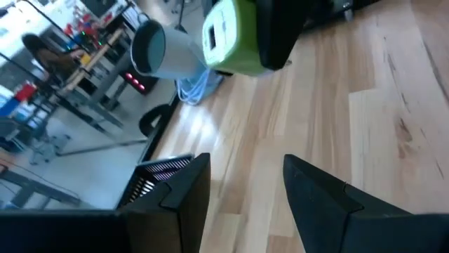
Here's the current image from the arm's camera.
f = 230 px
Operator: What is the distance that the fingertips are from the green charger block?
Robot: 63 mm
